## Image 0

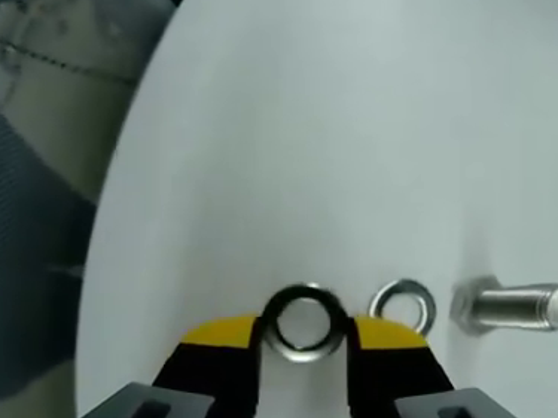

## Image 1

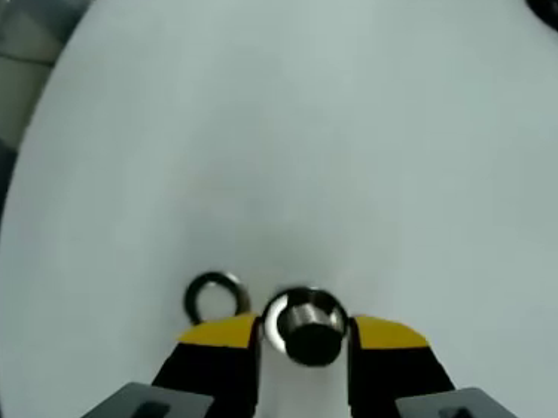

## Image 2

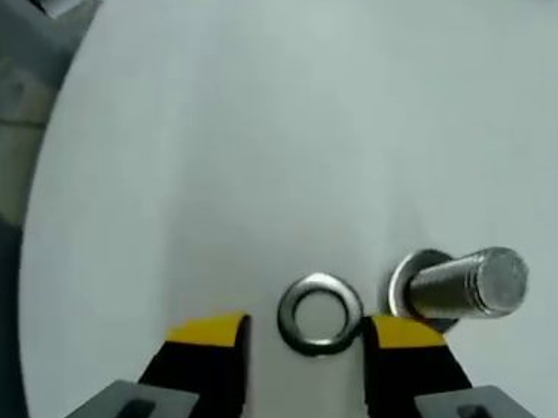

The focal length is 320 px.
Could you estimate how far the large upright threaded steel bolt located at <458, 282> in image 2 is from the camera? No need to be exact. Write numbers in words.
seven centimetres
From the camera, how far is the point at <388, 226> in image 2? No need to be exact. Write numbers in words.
thirteen centimetres
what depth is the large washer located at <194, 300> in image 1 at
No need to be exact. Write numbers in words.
sixteen centimetres
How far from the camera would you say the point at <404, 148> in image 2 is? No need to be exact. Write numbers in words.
fourteen centimetres
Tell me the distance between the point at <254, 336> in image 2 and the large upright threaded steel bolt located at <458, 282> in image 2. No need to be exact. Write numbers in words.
eight centimetres
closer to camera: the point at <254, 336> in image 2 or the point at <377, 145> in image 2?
the point at <254, 336> in image 2
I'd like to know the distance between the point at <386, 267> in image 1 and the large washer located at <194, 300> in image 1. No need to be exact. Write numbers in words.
ten centimetres
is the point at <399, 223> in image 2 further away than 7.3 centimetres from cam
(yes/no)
yes
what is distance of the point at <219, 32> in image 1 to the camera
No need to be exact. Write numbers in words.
eighteen centimetres
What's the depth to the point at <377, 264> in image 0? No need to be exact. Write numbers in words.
fifteen centimetres
